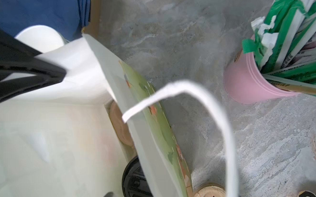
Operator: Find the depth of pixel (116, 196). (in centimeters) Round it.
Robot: 25 centimeters
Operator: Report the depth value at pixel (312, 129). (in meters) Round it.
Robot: 0.33 meters
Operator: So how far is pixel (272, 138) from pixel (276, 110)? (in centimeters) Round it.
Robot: 6 centimeters
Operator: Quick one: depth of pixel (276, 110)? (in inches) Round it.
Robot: 13 inches
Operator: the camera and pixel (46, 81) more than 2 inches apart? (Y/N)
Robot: Y
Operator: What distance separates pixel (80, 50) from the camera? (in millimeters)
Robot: 141 millimeters
